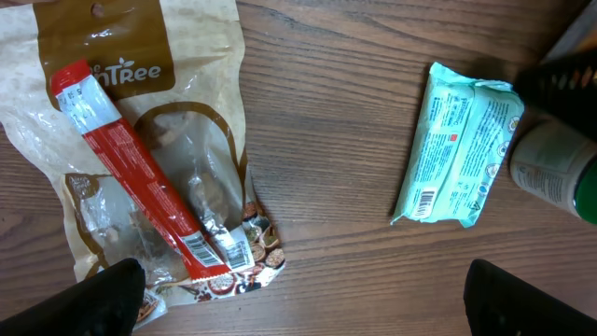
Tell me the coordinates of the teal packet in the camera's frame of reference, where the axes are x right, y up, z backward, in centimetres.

12.6, 4.4, -21.8

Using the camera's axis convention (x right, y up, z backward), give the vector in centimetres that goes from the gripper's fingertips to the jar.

19.5, 4.3, -13.3

